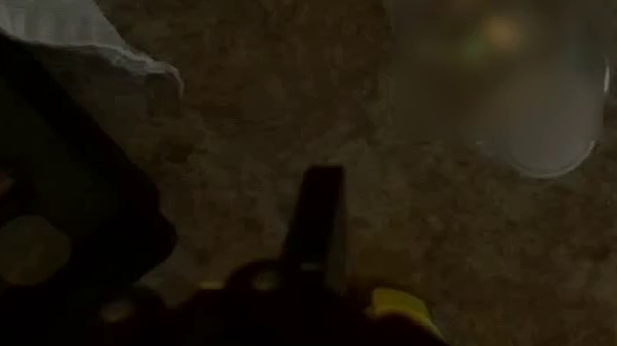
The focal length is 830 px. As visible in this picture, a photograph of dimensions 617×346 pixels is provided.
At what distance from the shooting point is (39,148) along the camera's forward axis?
1.362 feet

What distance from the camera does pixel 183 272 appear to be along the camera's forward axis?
0.457 meters

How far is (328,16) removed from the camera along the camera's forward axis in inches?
15.51

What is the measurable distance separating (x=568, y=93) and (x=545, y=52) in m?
0.018

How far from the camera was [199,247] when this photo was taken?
1.478 feet

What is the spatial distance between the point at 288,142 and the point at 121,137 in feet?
0.265

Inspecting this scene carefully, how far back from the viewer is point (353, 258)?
45.4 centimetres

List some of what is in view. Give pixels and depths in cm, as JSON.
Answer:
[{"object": "bottle", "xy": [502, 47], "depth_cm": 22.9}]

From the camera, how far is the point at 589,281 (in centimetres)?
46.2

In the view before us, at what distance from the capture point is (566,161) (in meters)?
0.212

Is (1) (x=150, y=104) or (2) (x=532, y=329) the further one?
(2) (x=532, y=329)

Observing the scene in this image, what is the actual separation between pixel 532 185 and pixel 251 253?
152mm

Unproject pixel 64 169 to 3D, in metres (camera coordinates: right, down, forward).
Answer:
(-0.116, -0.003, 0.421)

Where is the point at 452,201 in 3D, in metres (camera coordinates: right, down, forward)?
(0.076, 0.015, 0.439)

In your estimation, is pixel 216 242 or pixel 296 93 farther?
pixel 216 242

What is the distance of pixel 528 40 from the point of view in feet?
0.752

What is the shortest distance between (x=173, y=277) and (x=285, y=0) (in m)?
0.162

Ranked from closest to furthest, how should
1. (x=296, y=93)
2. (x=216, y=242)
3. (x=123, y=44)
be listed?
(x=123, y=44), (x=296, y=93), (x=216, y=242)
